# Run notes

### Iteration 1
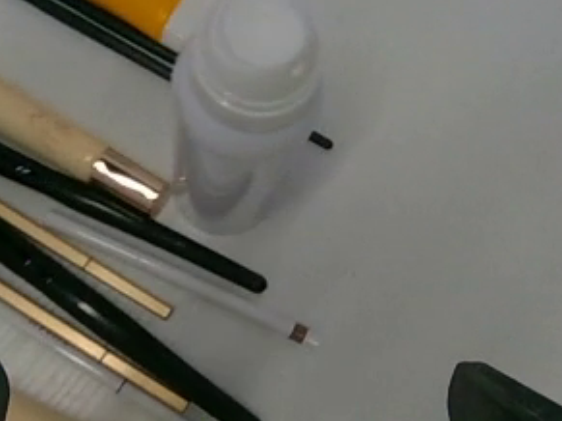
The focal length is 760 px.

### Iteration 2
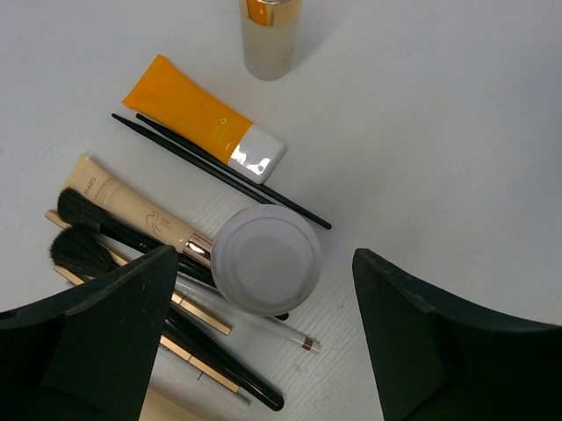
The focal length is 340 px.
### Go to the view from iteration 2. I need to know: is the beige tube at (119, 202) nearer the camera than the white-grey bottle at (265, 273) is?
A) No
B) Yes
A

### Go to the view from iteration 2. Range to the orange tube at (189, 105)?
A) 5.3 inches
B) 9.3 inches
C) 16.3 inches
B

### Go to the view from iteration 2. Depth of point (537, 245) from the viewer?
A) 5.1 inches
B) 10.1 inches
B

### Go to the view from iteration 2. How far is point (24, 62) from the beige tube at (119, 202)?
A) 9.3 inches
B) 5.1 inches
B

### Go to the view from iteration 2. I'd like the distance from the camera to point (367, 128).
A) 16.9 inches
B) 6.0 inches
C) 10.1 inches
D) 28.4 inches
C

